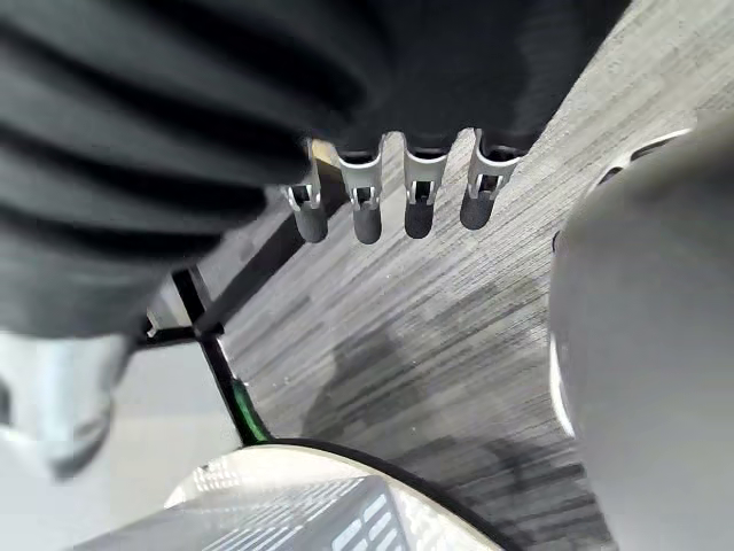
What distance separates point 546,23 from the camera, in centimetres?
Estimated at 6.7 cm.
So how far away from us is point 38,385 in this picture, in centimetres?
Roughly 12.9 cm from the viewpoint.
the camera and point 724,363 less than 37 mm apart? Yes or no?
No
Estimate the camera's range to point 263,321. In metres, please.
Roughly 0.975 m from the viewpoint.
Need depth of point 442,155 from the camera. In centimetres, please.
Depth: 13.7 cm.
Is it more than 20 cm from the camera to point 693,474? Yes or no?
No
